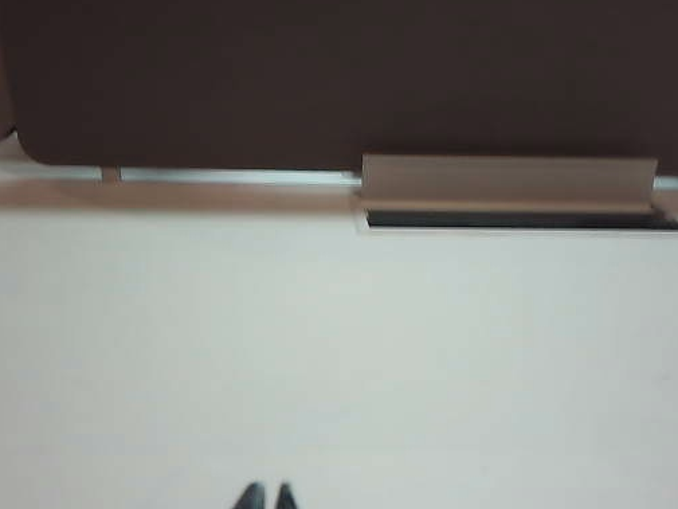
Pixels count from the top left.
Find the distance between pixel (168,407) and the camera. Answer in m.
0.398 m
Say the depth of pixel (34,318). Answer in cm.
48.5 cm
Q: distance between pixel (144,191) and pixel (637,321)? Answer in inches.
22.1 in
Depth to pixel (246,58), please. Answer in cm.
71.2 cm
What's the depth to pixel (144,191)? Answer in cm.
75.4 cm
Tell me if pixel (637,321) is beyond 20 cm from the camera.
Yes
